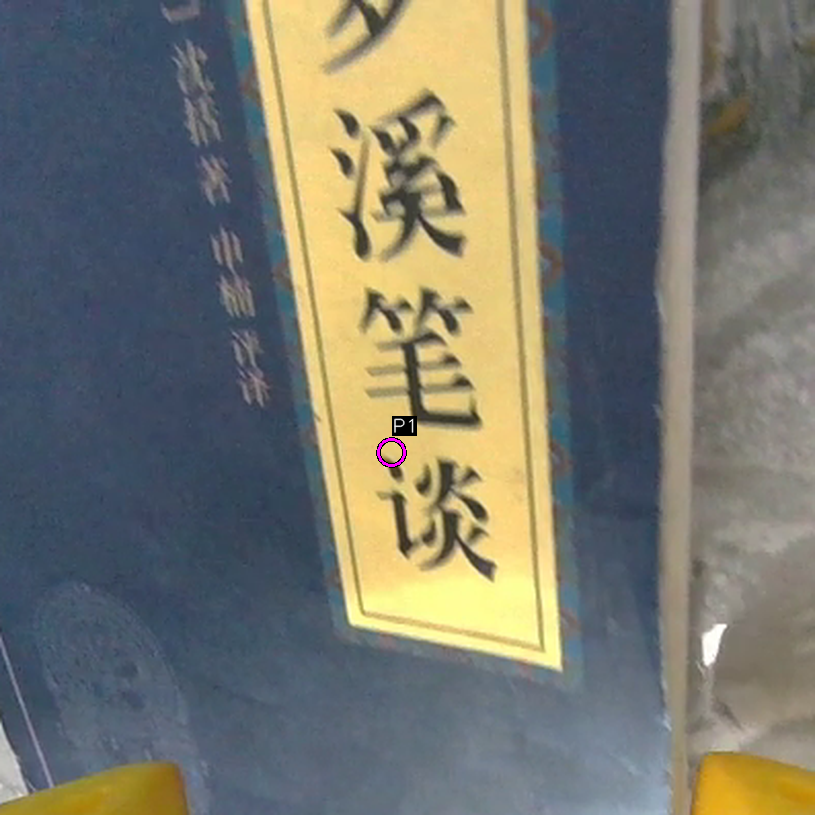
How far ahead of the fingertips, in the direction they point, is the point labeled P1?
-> 2.6 cm.
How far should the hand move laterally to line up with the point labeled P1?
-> Left 0.6 cm.
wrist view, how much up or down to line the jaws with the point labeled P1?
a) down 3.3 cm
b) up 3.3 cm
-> b) up 3.3 cm
